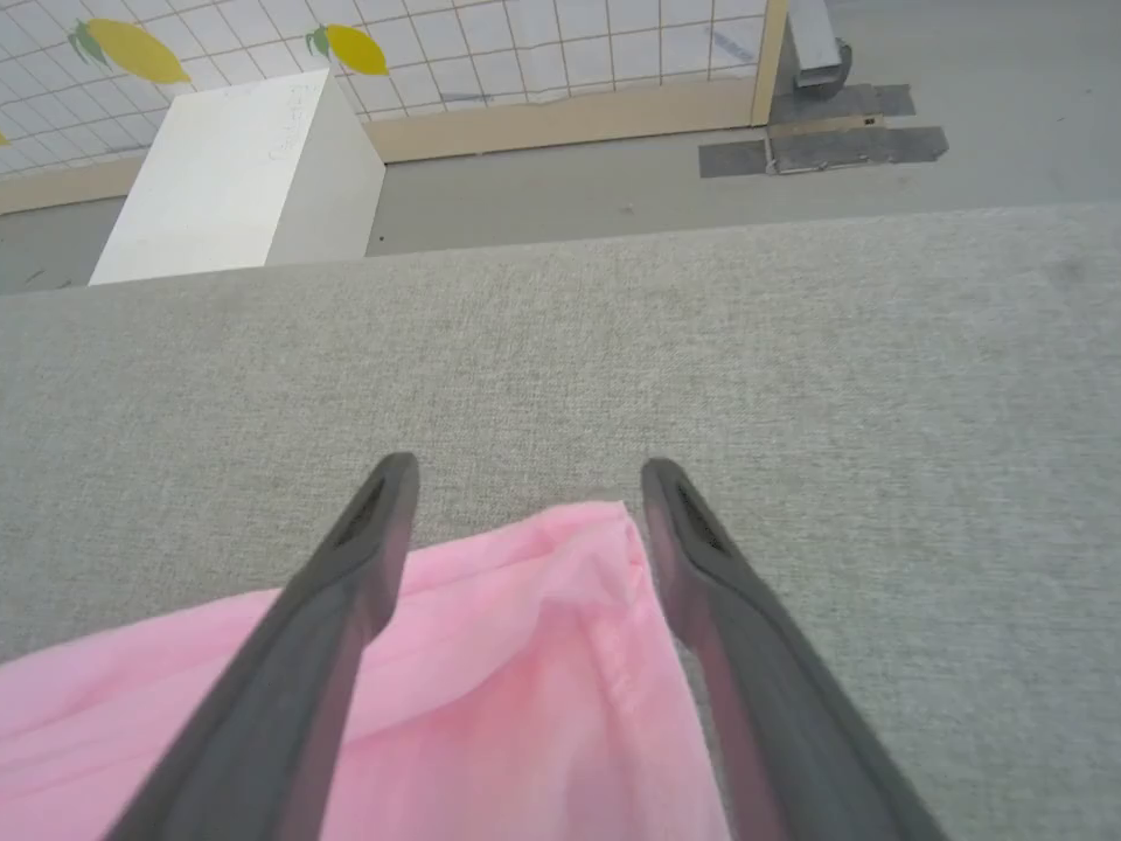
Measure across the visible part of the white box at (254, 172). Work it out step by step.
True span ≈ 28.6 cm
Edges: (133, 184), (381, 160)
Apparent span = √((381 - 133)² + (184 - 160)²) = 249 px
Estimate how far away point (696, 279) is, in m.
0.190
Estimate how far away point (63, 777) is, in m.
0.141
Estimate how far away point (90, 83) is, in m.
0.684
